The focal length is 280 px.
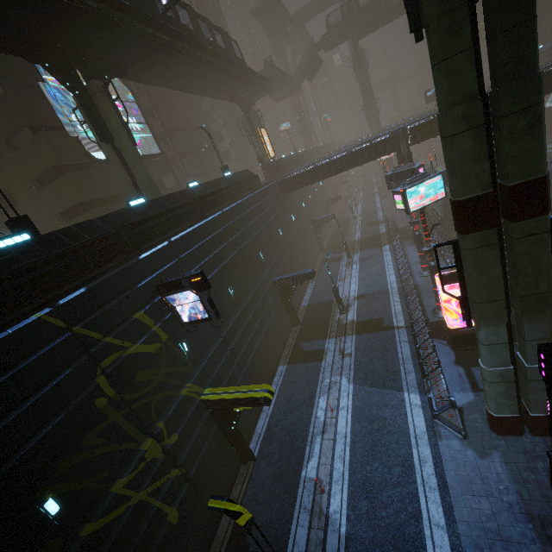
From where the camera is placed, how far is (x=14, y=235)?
32.6 feet

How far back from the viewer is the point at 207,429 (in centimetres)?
1310

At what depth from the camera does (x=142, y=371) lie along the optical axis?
11.0 meters

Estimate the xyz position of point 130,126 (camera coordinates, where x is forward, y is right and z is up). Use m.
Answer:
(27.11, -14.27, 14.70)

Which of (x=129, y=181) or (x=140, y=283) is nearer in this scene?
(x=140, y=283)

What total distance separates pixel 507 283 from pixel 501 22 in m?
7.12

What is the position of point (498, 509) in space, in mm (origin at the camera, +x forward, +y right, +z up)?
(9516, 7657, -8044)

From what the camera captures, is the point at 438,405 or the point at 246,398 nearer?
the point at 246,398

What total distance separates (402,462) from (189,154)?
39.4 m

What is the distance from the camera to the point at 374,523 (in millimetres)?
10445

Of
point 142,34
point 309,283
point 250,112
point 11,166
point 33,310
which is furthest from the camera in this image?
point 250,112

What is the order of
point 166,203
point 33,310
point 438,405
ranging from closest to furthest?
1. point 33,310
2. point 438,405
3. point 166,203

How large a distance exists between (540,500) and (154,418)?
14004 mm

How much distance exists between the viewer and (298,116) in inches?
2805

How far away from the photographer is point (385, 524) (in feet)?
33.8

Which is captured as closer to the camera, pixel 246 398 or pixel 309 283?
pixel 246 398

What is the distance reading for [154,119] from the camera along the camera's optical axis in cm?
3428

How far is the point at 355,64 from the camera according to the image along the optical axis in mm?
55094

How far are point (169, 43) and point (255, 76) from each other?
57.9 ft

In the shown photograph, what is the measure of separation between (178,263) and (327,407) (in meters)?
11.6

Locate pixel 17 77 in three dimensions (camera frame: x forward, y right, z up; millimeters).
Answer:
(19828, -18558, 14282)

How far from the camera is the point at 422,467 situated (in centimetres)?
1147

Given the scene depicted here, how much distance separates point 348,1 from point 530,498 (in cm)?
6600
